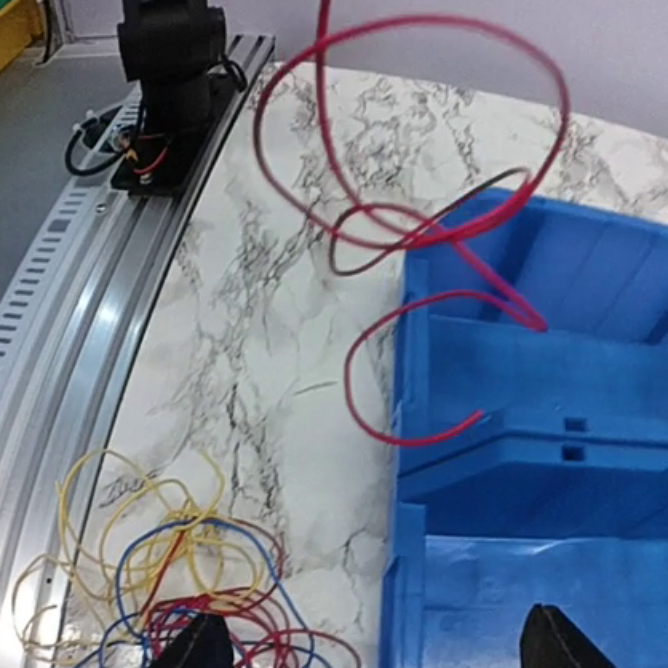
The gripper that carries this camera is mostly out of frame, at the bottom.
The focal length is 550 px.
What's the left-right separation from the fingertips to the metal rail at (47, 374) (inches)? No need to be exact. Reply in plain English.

The lateral shift required before the jaws line up with the metal rail at (47, 374) is 9 inches to the left.

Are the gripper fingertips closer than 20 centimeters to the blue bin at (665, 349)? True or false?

False

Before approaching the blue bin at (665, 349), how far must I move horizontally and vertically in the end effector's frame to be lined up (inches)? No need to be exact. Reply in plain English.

The alignment correction needed for the blue bin at (665, 349) in the gripper's own frame is 9 inches to the right and 3 inches down.

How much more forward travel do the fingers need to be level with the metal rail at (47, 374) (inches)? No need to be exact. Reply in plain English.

The forward offset of the metal rail at (47, 374) from the gripper's fingertips along the gripper's axis is 9 inches.

